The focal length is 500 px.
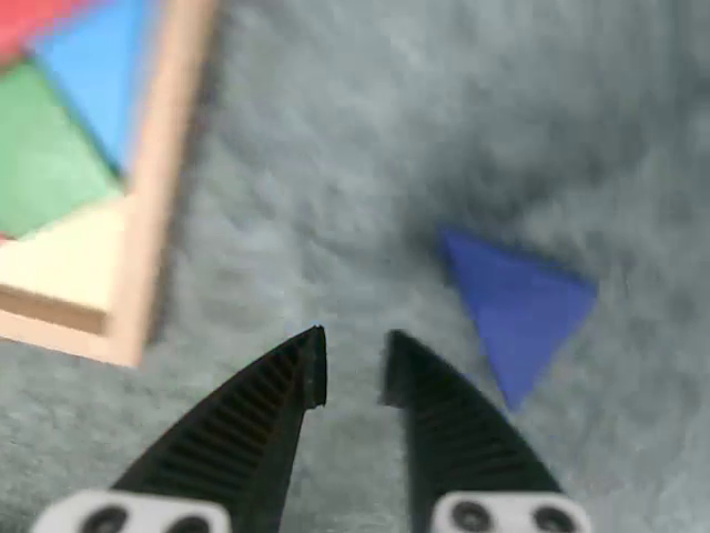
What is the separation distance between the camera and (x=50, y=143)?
0.126 metres

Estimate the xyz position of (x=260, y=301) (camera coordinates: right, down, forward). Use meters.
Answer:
(-0.027, 0.013, 0.154)

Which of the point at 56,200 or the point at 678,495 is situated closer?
the point at 56,200

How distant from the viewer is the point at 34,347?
165 millimetres

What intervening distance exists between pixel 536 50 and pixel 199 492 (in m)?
0.117

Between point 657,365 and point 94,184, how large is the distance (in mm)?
173

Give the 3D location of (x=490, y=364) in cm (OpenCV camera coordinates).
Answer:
(4.4, 3.2, 15.6)

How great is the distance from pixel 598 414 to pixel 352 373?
0.083 m

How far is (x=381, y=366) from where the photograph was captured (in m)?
0.163

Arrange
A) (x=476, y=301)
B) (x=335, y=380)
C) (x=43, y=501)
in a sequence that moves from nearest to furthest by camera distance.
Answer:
1. (x=476, y=301)
2. (x=335, y=380)
3. (x=43, y=501)

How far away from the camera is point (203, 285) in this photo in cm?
15.2

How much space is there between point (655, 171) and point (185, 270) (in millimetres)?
132

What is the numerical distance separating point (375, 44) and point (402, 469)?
0.465ft

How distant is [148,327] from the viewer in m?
0.155

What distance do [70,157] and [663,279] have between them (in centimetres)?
16.5

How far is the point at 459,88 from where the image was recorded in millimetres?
125

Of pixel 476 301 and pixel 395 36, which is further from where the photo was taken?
pixel 476 301

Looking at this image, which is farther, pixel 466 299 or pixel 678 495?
pixel 678 495

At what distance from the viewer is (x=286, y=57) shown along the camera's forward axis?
123 millimetres

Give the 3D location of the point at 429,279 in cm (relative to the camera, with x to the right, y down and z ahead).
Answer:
(2.4, 0.6, 14.8)

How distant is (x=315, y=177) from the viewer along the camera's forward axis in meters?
0.136

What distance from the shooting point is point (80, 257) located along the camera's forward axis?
0.146 meters

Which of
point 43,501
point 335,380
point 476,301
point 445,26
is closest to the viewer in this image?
point 445,26
